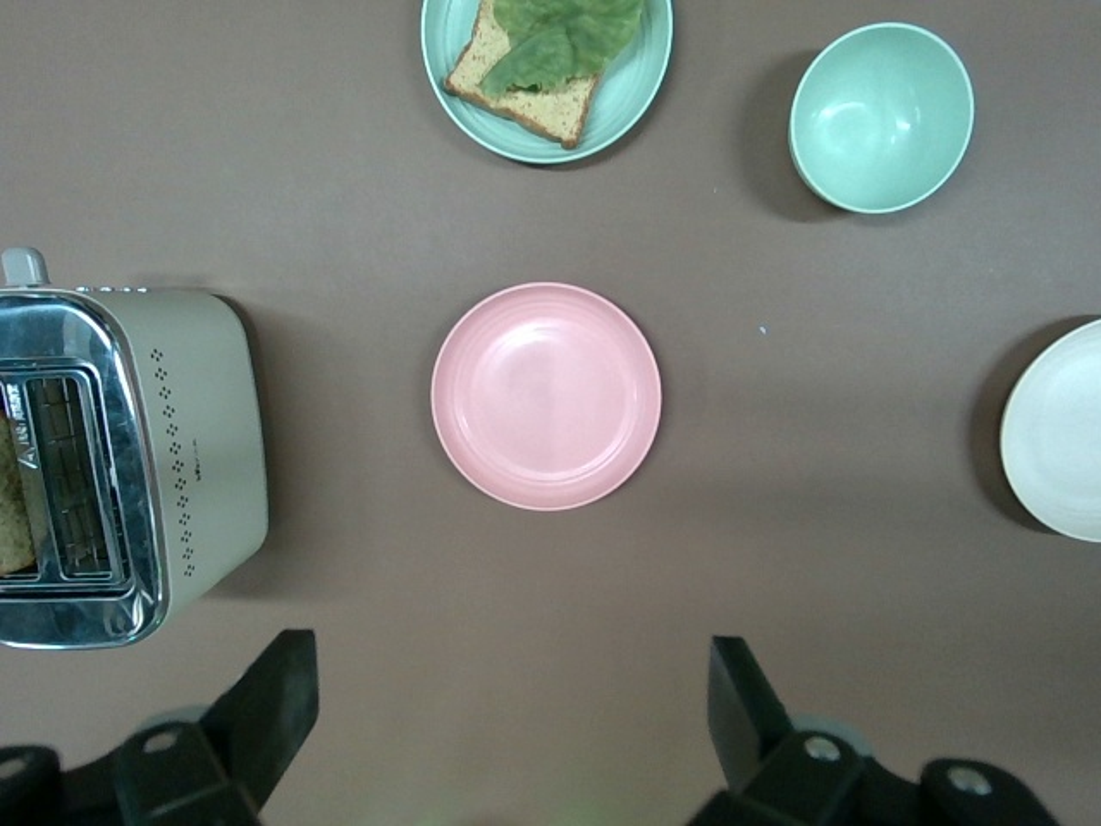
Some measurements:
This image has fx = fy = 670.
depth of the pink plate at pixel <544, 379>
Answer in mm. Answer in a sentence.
The depth of the pink plate at pixel <544, 379> is 587 mm.
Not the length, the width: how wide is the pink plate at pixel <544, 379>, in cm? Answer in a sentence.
In reality, the pink plate at pixel <544, 379> is 19.8 cm wide.
